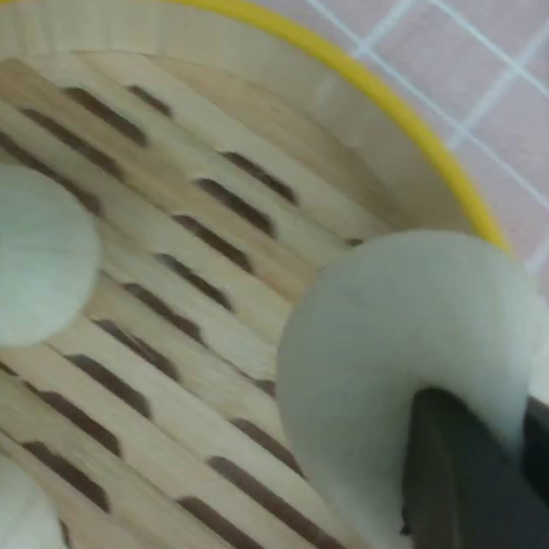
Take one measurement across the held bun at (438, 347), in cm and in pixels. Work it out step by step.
Actual size ≈ 4.4 cm
Edge pixels: (298, 462), (527, 276)
Apparent size = √((527 − 298)² + (462 − 276)²) = 295 px
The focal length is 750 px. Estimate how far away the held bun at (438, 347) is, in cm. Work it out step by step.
Depth = focal length × actual size ÷ apparent size = 750 × 4.4 ÷ 295 = 11.2 cm
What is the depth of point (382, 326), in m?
0.109
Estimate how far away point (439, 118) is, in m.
0.286
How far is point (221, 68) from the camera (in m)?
0.251
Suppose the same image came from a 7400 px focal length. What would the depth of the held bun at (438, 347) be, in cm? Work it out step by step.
Depth = focal length × actual size ÷ apparent size = 7400 × 4.4 ÷ 295 = 110.4 cm
